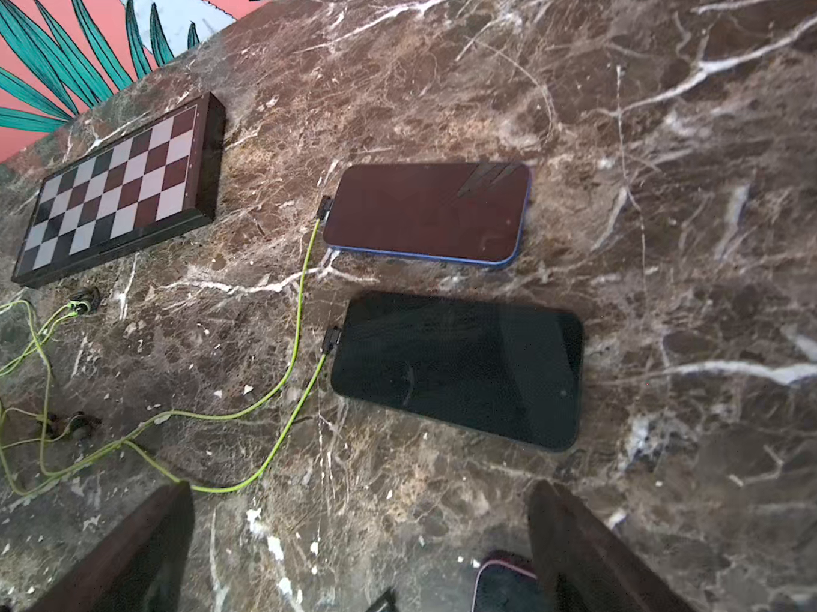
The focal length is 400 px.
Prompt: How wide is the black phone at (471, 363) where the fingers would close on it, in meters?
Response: 0.069 m, roughly.

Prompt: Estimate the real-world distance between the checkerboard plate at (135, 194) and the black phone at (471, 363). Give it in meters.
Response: About 0.370 m, straight-line.

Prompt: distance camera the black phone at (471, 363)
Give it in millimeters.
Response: Somewhere near 237 mm.

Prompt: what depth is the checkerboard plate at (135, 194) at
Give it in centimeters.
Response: 41.9 cm, roughly.

